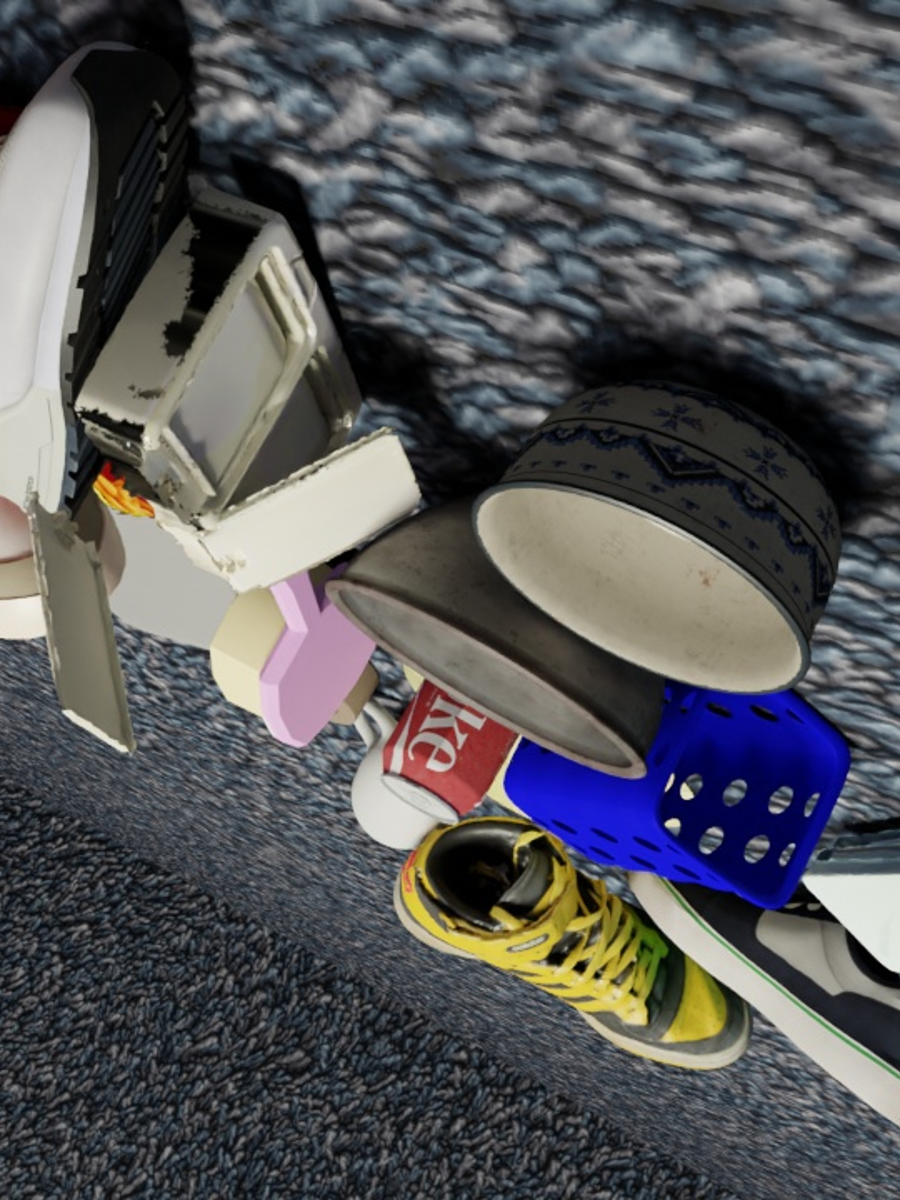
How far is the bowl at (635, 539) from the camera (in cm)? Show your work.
Opposite edges: (476, 536), (841, 536)
Actual size across the line of sight ≈ 11.7 cm
Apparent size = 841 - 476 = 365 px
Focal length ≈ 1530 px
Distance = focal length · actual size / apparent size = 1530 · 11.7 / 365 = 49.0 cm
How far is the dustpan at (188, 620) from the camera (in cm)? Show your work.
Opposite edges: (112, 514), (262, 719)
Actual size across the line of sight ≈ 14.8 cm
Apparent size = √((262 - 112)² + (719 - 514)²) = 254 px
Distance = focal length · actual size / apparent size = 1530 · 14.8 / 254 = 89.1 cm
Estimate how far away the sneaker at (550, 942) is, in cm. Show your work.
Opposite edges: (408, 854), (748, 1037)
Actual size across the line of sight ≈ 23.5 cm
Apparent size = √((748 - 408)² + (1037 - 854)²) = 386 px
Distance = focal length · actual size / apparent size = 1530 · 23.5 / 386 = 93.1 cm
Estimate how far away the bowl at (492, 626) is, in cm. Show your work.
Opposite edges: (382, 534), (642, 774)
Actual size across the line of sight ≈ 14.1 cm
Apparent size = √((642 - 382)² + (774 - 534)²) = 354 px
Distance = focal length · actual size / apparent size = 1530 · 14.1 / 354 = 60.9 cm
